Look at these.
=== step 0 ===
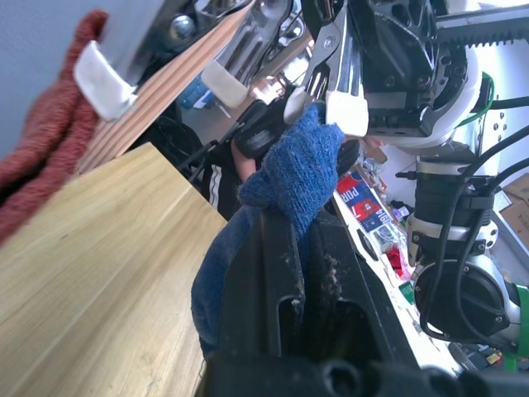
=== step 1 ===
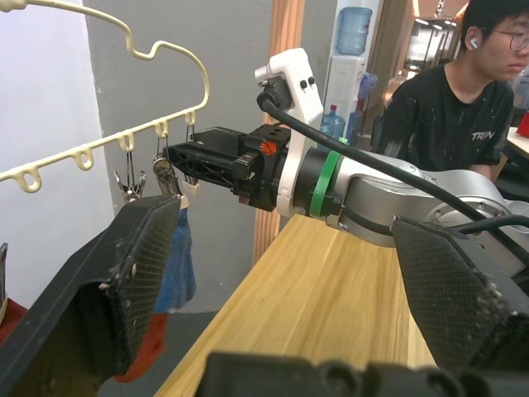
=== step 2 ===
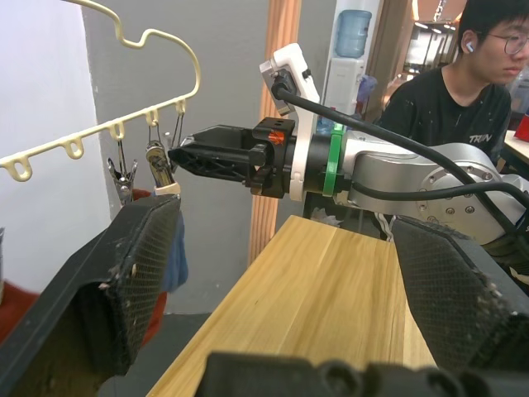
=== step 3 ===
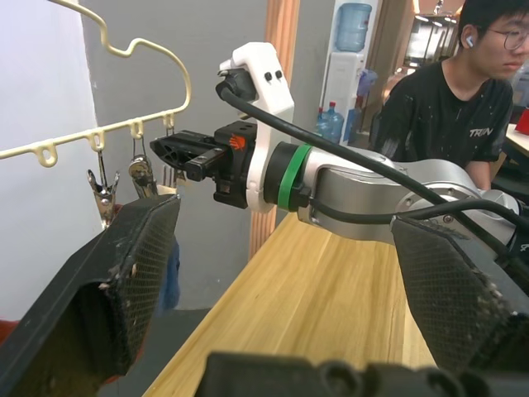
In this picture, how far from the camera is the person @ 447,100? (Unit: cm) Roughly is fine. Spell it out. Ninety-three centimetres.
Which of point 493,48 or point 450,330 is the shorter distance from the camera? Point 450,330.
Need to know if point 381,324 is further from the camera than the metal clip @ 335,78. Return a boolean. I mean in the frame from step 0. False
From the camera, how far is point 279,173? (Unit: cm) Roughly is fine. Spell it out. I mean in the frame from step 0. Eight centimetres.
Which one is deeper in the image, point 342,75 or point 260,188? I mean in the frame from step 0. Point 342,75.
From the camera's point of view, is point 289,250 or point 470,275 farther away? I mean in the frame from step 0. Point 470,275.
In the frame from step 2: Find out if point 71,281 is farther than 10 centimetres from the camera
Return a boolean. False
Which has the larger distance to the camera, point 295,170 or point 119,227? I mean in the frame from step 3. Point 295,170.
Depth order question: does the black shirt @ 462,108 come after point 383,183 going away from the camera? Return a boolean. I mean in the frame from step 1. True
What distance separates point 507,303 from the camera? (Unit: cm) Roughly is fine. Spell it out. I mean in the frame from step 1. Six centimetres.
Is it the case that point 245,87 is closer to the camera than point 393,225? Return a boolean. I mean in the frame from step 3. False
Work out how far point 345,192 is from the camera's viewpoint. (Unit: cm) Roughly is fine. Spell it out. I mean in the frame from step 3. Twenty-two centimetres.
